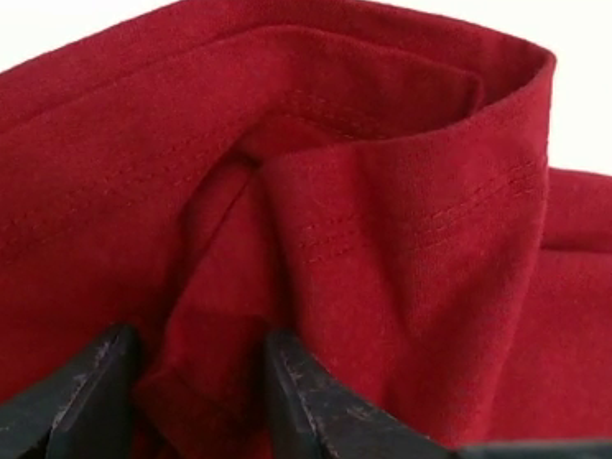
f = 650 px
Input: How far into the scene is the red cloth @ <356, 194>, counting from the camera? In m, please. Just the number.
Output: 0.143
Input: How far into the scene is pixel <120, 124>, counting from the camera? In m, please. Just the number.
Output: 0.135
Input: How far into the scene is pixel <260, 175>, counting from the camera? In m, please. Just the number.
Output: 0.144
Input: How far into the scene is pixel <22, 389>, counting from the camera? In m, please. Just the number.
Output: 0.131
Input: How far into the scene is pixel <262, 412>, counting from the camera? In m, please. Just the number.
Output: 0.149
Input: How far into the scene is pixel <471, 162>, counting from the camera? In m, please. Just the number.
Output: 0.142
